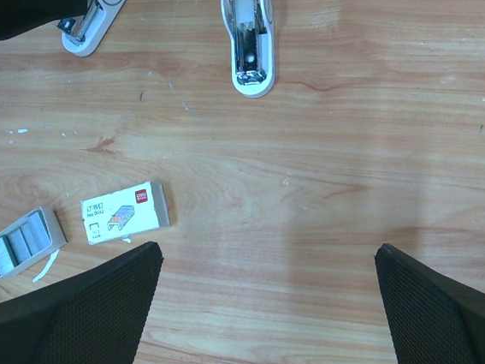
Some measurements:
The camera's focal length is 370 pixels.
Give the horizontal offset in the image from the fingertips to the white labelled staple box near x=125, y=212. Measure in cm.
left by 9.8
